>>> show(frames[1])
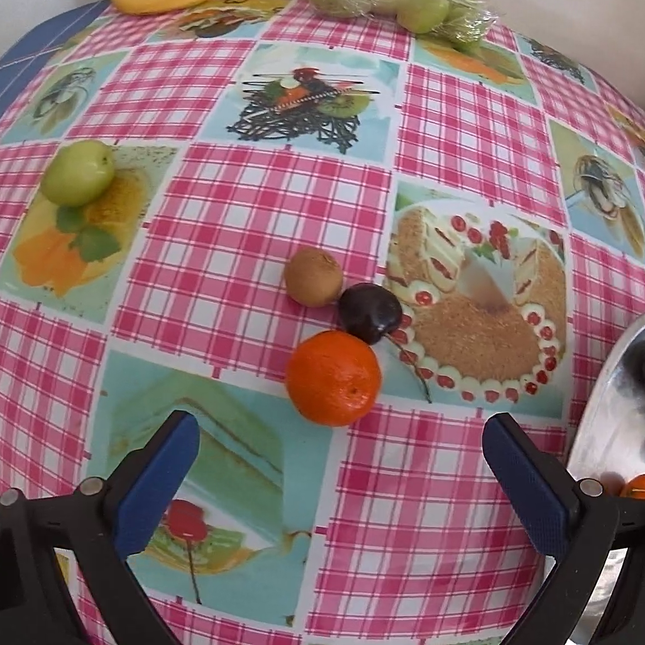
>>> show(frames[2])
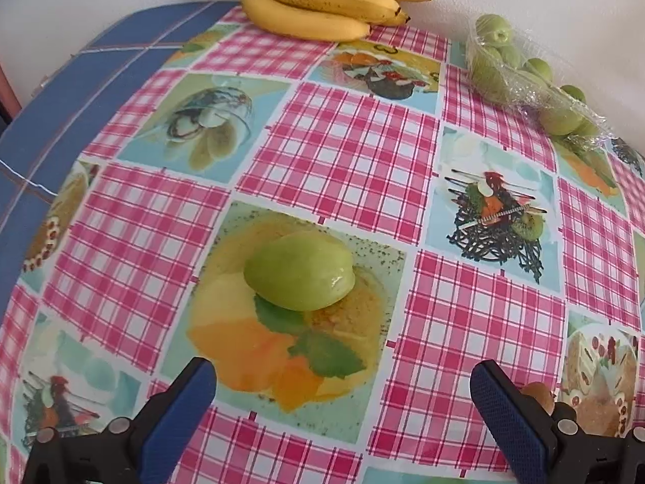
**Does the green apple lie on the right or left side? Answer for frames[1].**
Left.

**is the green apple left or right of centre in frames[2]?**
Right.

